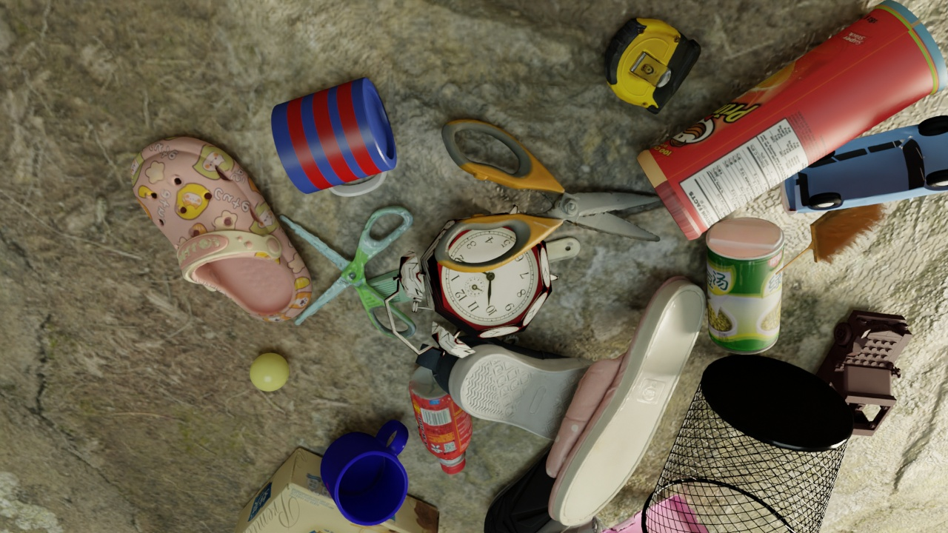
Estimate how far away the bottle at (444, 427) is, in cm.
74.7
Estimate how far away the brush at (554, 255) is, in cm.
66.3
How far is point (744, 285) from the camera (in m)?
0.613
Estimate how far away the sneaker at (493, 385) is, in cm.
70.2
